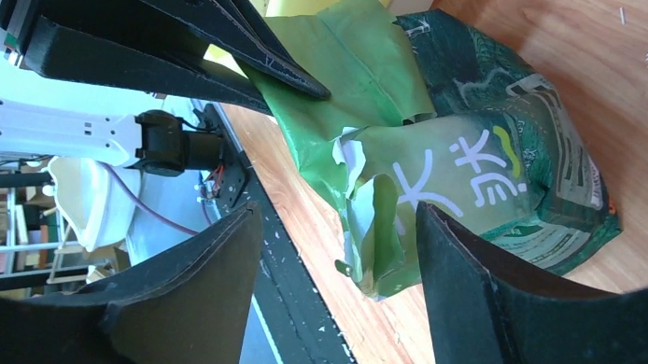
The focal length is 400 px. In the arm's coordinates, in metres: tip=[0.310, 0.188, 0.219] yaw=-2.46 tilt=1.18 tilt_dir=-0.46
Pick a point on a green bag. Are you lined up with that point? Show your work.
Green bag: pixel (440, 129)
Spot straight below the gripper: (349, 210)
Gap right in the image ≈ 0.019 m
Gap up in the image ≈ 0.035 m
Image right, in the arm's axes = (cos(yaw), sin(yaw)) = (cos(-2.46), sin(-2.46)) = (-0.777, -0.630)
Image up, in the arm's axes = (-sin(yaw), cos(yaw)) = (0.630, -0.777)
Move = gap right × image right + gap up × image up = 0.019 × (-0.777, -0.630) + 0.035 × (0.630, -0.777) = (0.007, -0.039) m
New position = tip + move = (0.310, 0.188) + (0.007, -0.039) = (0.317, 0.149) m
Length of the move = √(0.007² + (-0.039)²) = 0.040 m
Lined up (within 0.02 m)? 0.040 ≥ 0.02, so no
